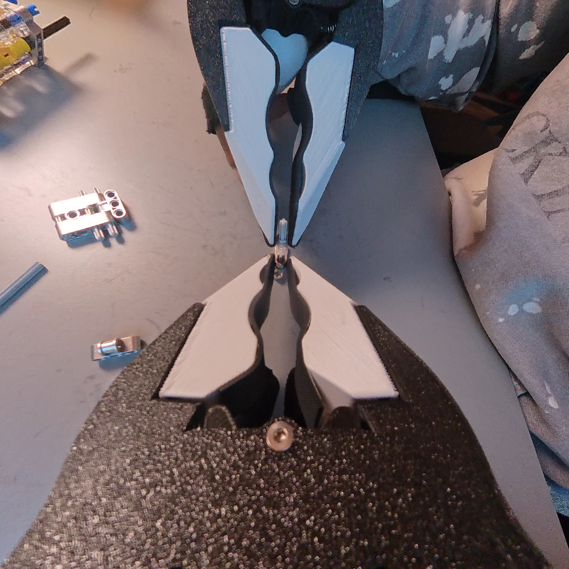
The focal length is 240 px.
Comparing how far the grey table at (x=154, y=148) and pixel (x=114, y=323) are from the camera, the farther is the grey table at (x=154, y=148).
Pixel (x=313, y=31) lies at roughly 11.8 cm from the camera.
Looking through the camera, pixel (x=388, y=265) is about 19.7 cm away.
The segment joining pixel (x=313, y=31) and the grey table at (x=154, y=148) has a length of 13.9 cm.
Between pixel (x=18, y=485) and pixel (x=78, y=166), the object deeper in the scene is pixel (x=78, y=166).
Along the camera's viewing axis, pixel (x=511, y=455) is 16.0 cm out.
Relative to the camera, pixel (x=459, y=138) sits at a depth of 35.5 cm.
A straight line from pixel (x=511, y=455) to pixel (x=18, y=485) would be 27.9 cm long.
